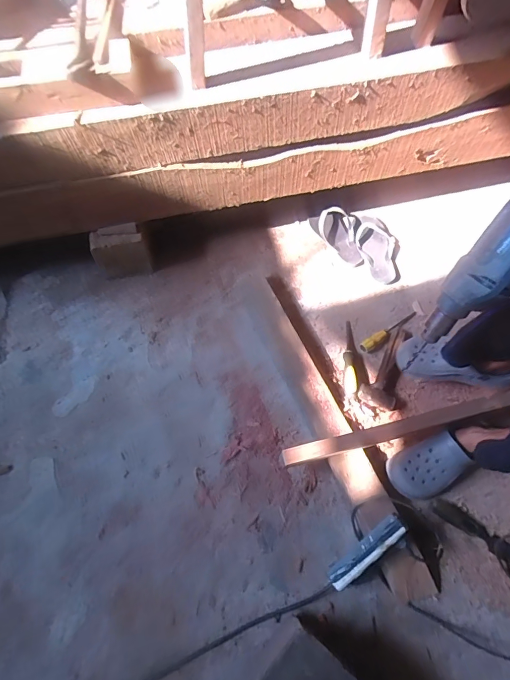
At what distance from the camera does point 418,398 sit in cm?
101.2

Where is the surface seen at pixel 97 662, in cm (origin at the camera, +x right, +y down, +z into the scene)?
(-31.8, 65.1, 78.3)

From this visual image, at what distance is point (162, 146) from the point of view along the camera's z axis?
0.884 meters

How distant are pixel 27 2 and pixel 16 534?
1.234 m

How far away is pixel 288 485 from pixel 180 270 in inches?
26.36

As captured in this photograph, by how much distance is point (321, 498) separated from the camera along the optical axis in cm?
90.0

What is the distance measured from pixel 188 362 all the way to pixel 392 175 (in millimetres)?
793

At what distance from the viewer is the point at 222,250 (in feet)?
3.846

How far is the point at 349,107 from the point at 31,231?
0.849 metres

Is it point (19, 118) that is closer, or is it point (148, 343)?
point (19, 118)

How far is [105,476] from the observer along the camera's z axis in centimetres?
92.6

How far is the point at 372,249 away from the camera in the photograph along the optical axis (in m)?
1.175

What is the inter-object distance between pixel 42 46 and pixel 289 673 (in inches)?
52.23

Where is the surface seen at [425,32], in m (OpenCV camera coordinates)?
(0.381, -0.686, 0.867)

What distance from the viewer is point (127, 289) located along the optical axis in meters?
1.132

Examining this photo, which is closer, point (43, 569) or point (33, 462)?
point (43, 569)

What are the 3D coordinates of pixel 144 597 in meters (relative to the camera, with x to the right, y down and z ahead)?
(-0.235, 0.549, 0.827)

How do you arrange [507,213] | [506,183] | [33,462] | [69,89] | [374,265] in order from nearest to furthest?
[507,213] → [69,89] → [33,462] → [374,265] → [506,183]

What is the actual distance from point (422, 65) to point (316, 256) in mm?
520

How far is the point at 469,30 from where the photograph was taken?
85.1 centimetres

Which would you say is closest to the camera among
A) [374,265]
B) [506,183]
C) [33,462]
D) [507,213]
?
[507,213]

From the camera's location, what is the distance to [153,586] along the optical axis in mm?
836
